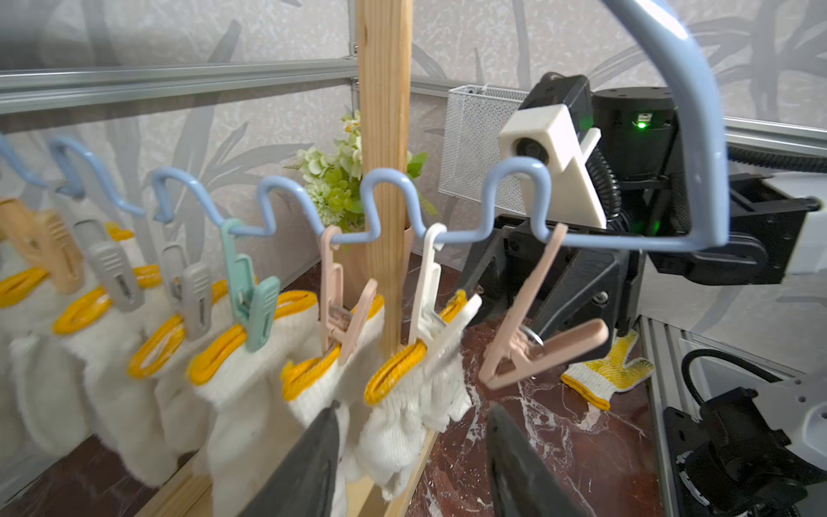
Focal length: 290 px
- Estimate the distance from the camera to the beige clip at (518, 345).
Options: 14.5 centimeters | 30.1 centimeters
- 14.5 centimeters
- lateral delta fingertips to the beige clip at (518, 345)
Options: right by 5.3 centimeters | left by 5.3 centimeters
- right by 5.3 centimeters
